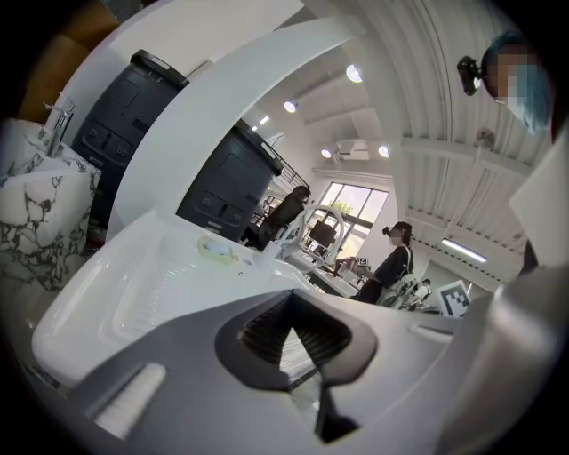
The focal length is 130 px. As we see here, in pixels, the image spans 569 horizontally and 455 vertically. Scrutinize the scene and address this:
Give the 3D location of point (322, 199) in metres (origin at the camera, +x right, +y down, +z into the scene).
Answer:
(1.854, -1.405, 6.610)

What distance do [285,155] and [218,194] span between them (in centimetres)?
562.1

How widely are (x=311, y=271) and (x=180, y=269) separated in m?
1.16

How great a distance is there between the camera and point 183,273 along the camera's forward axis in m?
0.31

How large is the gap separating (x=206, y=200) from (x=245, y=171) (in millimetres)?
286

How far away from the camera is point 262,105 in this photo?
3960mm

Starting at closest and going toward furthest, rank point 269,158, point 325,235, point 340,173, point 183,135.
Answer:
point 183,135
point 269,158
point 325,235
point 340,173

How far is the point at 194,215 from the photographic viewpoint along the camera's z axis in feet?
2.16

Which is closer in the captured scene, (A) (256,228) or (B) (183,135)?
(B) (183,135)

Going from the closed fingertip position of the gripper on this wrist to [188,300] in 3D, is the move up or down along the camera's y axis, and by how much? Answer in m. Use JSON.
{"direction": "down", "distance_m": 0.145}

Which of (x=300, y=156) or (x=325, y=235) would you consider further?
(x=300, y=156)

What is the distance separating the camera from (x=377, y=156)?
14.895 ft

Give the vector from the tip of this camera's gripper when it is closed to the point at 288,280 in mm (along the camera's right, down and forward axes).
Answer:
(4, 194, 483)

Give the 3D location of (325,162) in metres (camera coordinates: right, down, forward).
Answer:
(2.051, -3.339, 6.329)

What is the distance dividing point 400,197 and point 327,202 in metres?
4.29

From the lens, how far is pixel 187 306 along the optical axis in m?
0.27

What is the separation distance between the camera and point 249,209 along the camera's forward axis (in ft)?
2.98

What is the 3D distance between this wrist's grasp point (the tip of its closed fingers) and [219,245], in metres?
0.38

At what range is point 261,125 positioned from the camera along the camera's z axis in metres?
4.40

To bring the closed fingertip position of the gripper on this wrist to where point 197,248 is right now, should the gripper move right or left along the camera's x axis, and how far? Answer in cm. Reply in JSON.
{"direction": "left", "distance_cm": 27.2}

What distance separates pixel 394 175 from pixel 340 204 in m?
4.24

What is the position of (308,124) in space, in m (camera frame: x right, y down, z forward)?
(1.032, -4.587, 5.095)

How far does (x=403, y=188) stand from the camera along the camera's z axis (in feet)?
6.60

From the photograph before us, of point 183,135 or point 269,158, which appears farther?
point 269,158

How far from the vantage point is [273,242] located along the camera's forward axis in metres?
0.52

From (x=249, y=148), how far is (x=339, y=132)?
587.8 cm

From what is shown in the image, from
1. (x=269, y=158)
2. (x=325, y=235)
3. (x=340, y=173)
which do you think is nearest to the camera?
(x=269, y=158)
